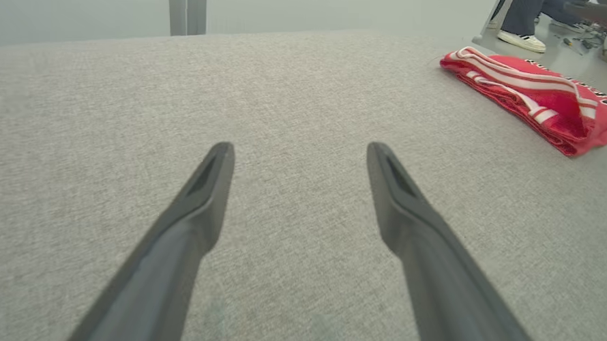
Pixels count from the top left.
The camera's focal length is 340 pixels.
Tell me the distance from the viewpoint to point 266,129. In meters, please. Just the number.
0.243
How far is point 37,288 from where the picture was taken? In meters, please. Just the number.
0.136
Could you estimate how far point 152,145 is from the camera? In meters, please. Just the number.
0.207
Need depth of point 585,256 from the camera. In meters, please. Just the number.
0.237
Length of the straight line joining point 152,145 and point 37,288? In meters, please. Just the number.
0.098
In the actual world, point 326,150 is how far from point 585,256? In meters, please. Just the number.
0.192
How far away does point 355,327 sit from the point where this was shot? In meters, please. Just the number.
0.161
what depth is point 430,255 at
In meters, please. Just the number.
0.074
